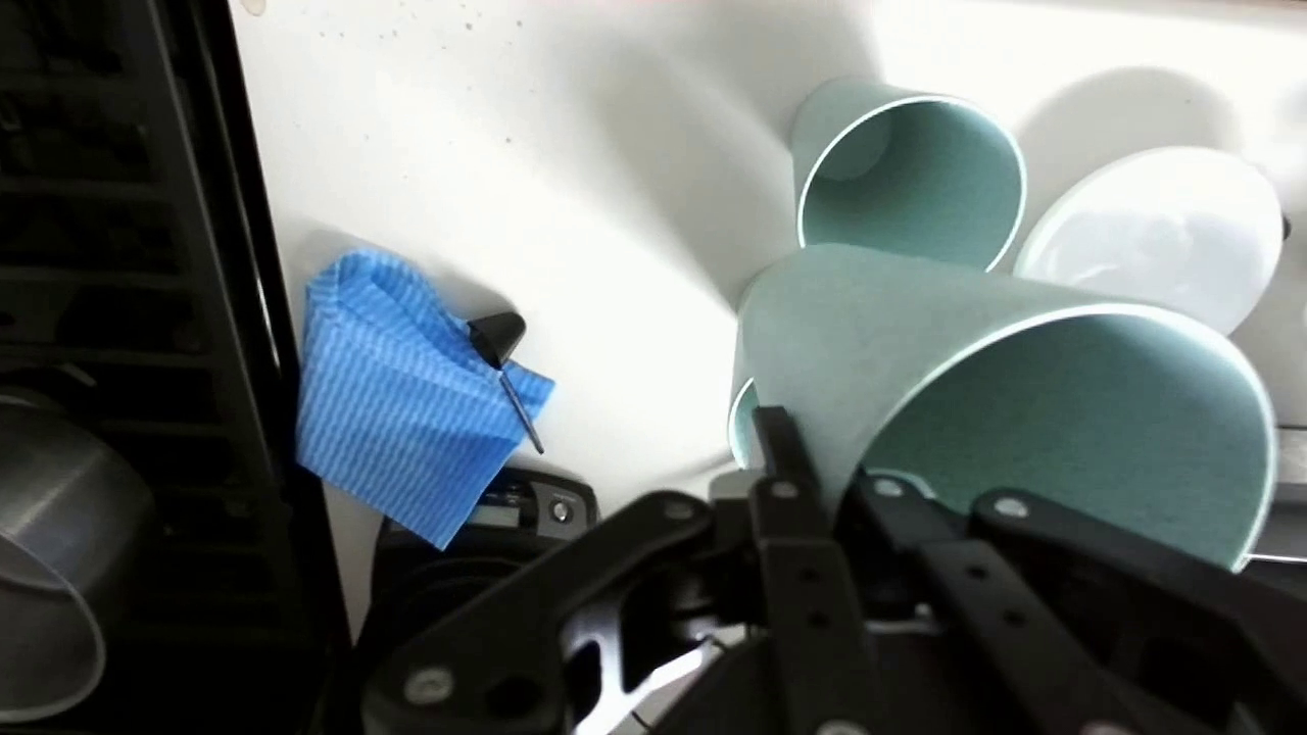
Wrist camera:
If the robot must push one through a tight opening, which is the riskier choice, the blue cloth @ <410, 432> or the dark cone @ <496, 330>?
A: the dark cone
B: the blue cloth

B

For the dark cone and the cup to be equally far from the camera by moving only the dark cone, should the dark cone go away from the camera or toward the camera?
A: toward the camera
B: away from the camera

A

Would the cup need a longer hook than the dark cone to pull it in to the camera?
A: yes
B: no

B

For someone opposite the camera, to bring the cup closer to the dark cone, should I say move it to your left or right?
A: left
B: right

B

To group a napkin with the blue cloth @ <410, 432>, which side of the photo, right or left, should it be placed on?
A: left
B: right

A

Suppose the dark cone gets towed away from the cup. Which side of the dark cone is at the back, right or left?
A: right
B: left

A

